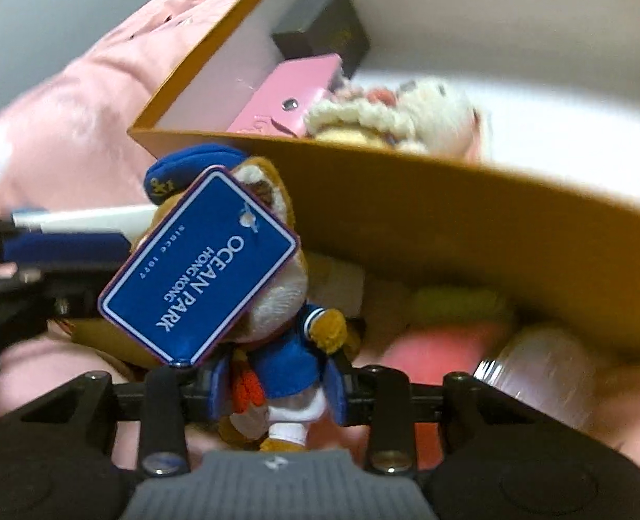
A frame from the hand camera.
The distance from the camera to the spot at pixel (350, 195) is 5.7 inches.
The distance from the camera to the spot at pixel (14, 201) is 9.0 inches.
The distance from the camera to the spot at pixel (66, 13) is 37.7 inches.
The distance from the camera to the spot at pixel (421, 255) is 6.3 inches.
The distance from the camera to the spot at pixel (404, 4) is 10.4 inches.
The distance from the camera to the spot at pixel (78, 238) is 5.8 inches.
